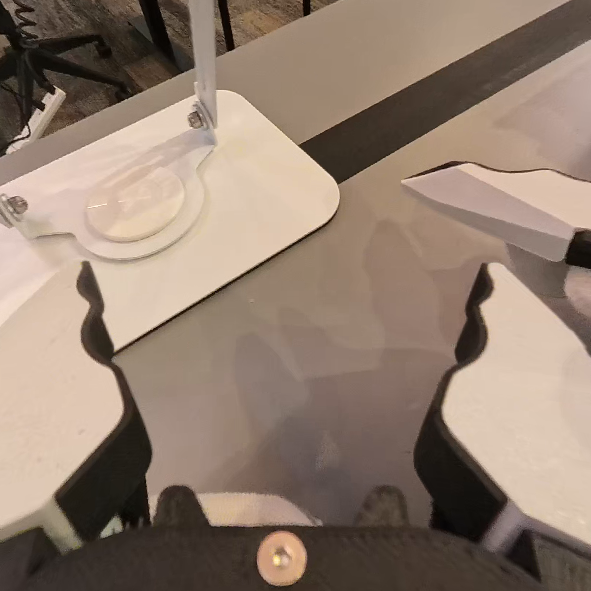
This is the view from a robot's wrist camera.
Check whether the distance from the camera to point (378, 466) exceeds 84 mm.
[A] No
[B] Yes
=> B
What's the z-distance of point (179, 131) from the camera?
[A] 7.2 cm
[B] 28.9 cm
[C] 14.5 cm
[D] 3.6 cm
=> B
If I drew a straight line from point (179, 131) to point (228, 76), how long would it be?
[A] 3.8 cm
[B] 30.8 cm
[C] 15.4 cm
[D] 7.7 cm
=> D
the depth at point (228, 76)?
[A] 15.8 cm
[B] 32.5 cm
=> B
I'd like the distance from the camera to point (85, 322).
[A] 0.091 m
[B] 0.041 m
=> A
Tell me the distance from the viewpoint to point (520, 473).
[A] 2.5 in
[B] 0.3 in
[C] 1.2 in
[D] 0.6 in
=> A
